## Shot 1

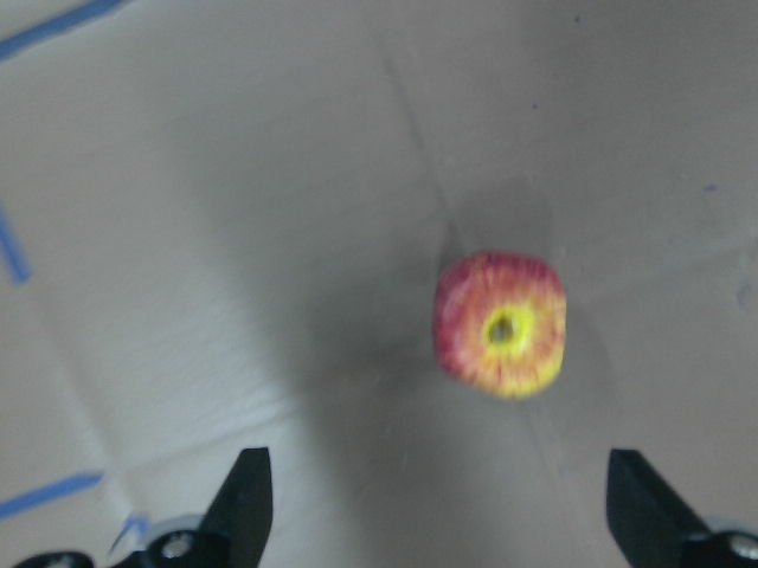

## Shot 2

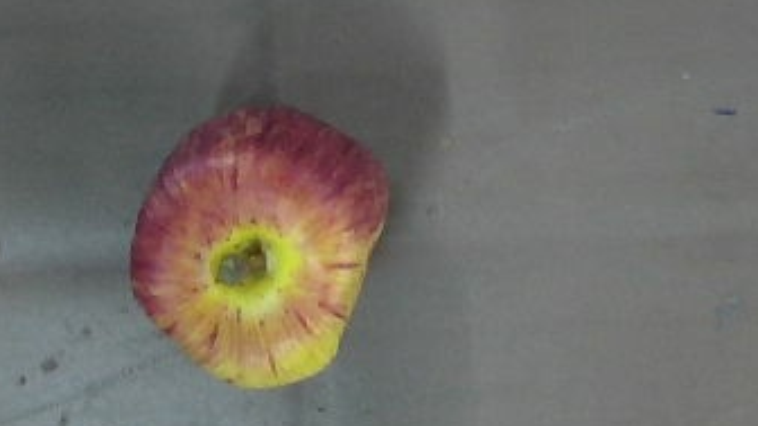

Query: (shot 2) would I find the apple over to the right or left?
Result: Left
